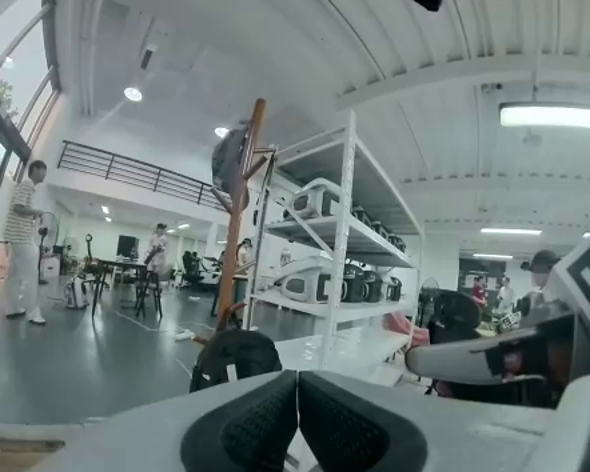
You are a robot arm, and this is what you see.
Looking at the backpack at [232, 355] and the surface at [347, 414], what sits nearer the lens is the surface at [347, 414].
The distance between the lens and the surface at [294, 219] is 110 cm.
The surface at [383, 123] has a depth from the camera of 210 cm.
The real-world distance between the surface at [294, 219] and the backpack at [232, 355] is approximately 77 cm.
